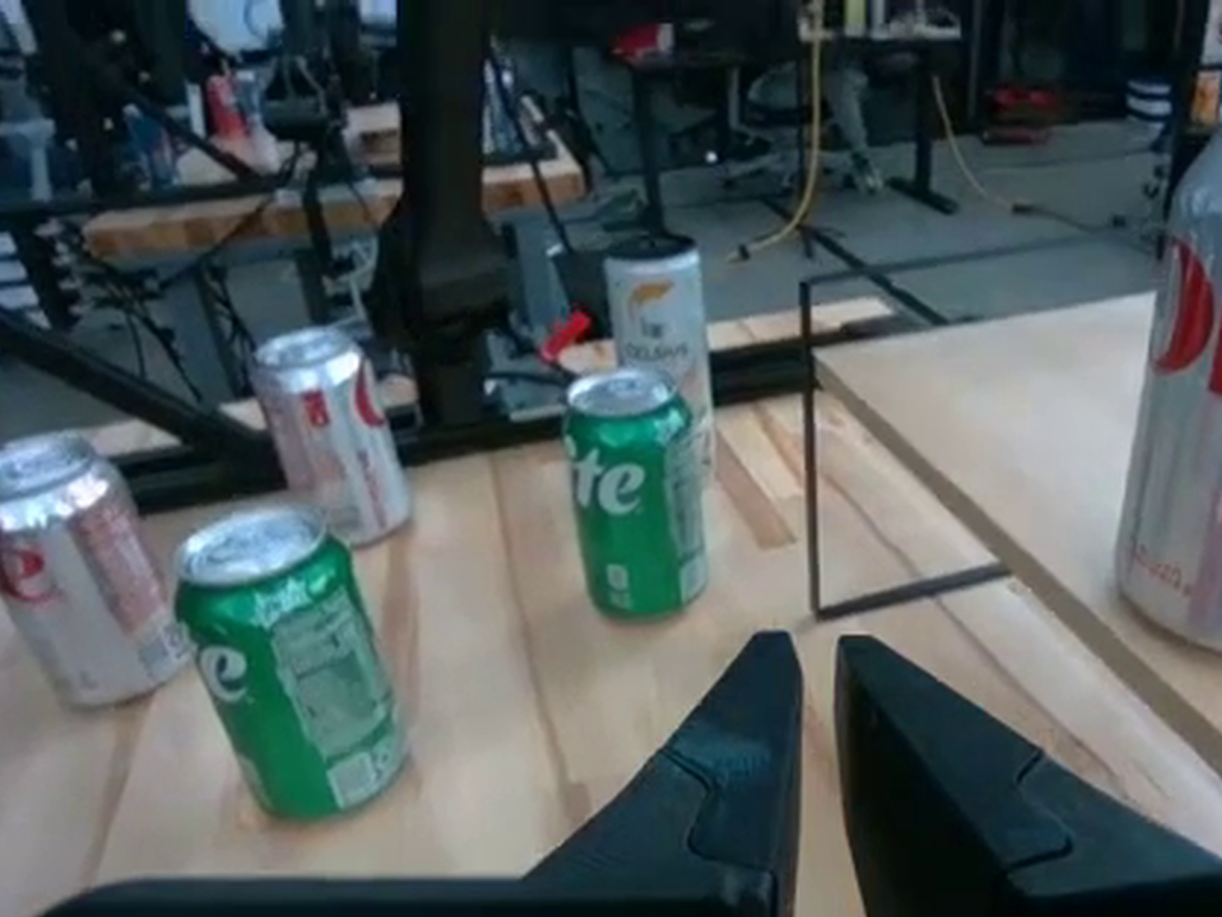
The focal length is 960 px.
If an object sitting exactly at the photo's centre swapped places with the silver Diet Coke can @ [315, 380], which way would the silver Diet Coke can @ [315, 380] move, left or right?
Right.
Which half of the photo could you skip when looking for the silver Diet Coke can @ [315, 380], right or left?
Right.
